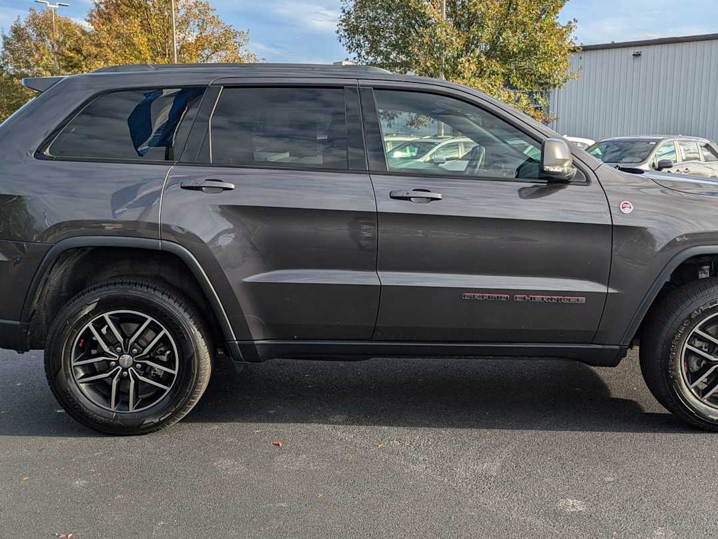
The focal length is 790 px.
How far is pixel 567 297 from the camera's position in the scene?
4.10 m

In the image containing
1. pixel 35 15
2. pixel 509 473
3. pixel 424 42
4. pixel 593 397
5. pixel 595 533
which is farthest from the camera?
pixel 35 15

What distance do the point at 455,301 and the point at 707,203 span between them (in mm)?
1424

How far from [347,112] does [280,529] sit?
7.06 ft

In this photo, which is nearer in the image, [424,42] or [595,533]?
[595,533]

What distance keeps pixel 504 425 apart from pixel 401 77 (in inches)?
78.6

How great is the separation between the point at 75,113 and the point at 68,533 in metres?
2.17

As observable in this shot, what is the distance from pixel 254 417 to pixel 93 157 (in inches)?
66.1

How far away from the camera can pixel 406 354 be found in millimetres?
4250

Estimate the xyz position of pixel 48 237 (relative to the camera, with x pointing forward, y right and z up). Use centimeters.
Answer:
(407, -159, 16)

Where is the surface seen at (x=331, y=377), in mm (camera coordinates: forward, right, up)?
(5317, -181, -724)

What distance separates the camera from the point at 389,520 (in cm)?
328

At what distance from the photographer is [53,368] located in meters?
4.10

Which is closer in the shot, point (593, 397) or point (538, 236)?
point (538, 236)

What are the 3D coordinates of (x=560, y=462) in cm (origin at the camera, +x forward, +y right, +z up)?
(388, 99, -95)

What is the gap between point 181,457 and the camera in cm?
395

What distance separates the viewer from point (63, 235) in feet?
13.3

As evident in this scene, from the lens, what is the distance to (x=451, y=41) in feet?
69.6

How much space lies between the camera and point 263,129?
4.18 m

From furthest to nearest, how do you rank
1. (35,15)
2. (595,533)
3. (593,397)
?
(35,15), (593,397), (595,533)

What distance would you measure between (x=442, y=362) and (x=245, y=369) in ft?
4.58

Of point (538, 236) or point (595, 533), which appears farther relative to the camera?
point (538, 236)

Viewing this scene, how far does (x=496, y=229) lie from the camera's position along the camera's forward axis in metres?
4.03
